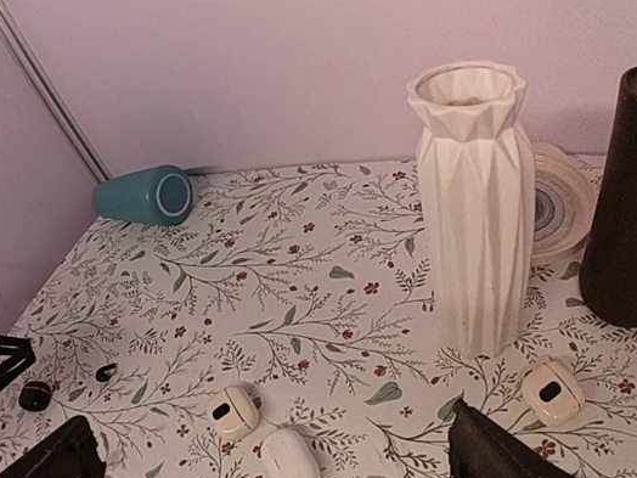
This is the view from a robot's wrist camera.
Q: If a spotlight crossed the photo starting at the right edge, would it light the white vase after or before lighting the centre?
A: before
Q: Which side of the white vase do I put my fingers on to slide it farther from the gripper, right or left, in the camera view?
A: left
